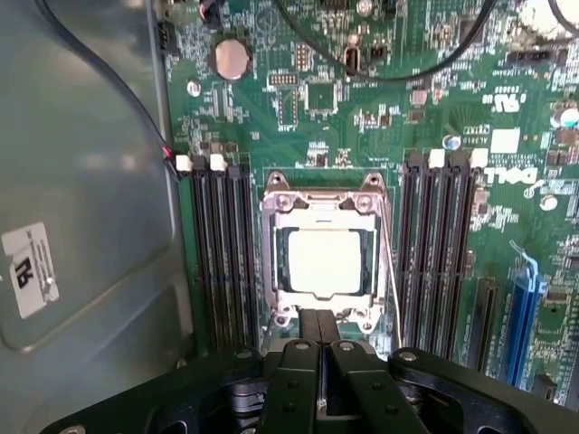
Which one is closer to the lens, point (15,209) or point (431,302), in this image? point (15,209)
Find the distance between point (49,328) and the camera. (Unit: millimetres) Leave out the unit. 132
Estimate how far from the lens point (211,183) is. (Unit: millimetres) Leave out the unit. 215
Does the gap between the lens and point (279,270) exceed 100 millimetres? Yes
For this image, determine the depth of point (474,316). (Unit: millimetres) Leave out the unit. 217
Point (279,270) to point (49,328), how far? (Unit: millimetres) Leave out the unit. 126
